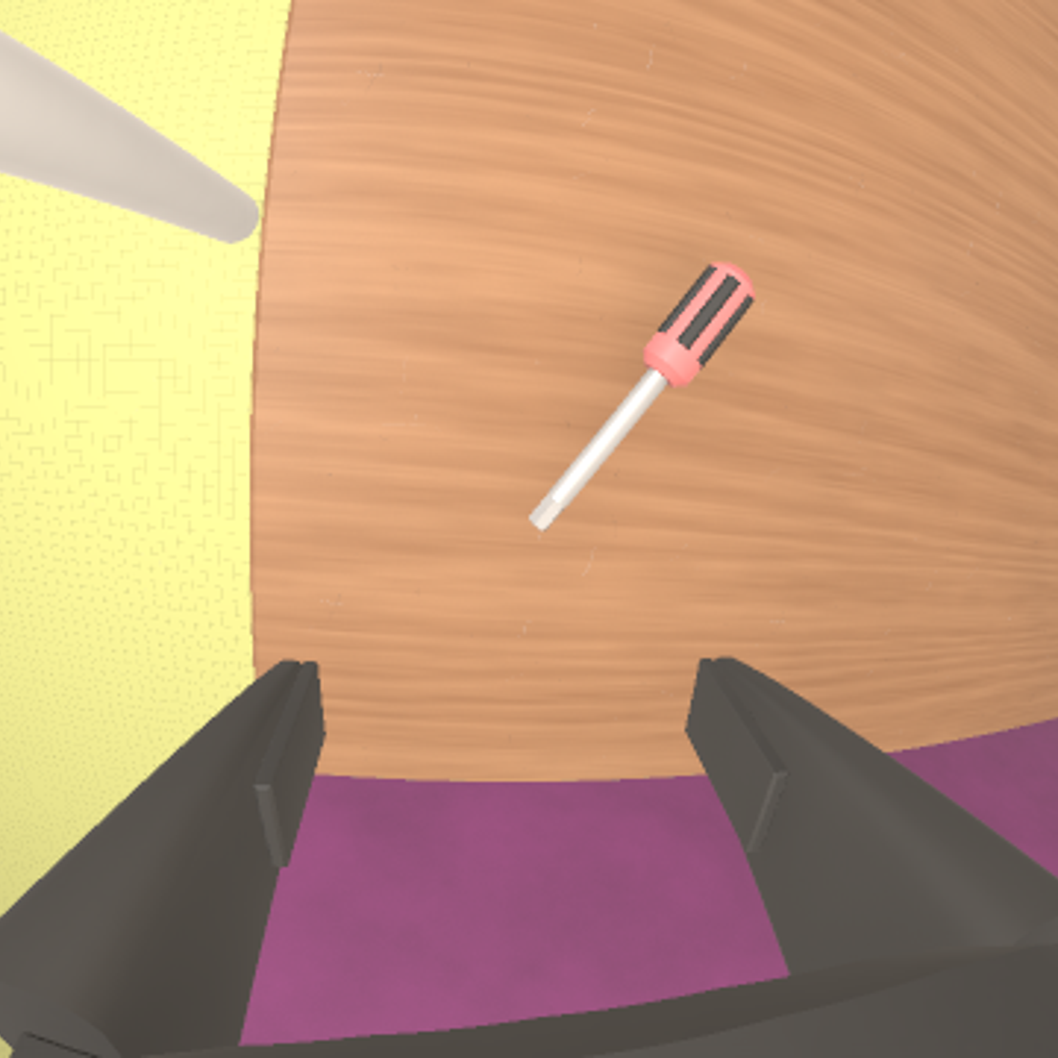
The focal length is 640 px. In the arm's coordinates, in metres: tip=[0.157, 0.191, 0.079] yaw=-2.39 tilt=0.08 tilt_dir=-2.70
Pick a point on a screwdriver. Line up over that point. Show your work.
Screwdriver: pixel (665, 365)
Spot straight below the gripper: (460, 514)
Offset right in the picture: about 0.058 m
Offset up in the picture: about 0.049 m
Picture right, in the arm's axes = (cos(yaw), sin(yaw)) = (cos(-2.39), sin(-2.39)) = (-0.731, -0.683)
Picture up, in the arm's axes = (-sin(yaw), cos(yaw)) = (0.683, -0.731)
Move = offset right * picture right + offset up * picture up = 0.058 * (-0.731, -0.683) + 0.049 * (0.683, -0.731) = (-0.009, -0.075) m
New position = tip + move = (0.157, 0.191) + (-0.009, -0.075) = (0.148, 0.116) m
Length of the move = sqrt((-0.009)^2 + (-0.075)^2) = 0.076 m
Lined up already (within 0.02 m)? 0.076 >= 0.02, so no
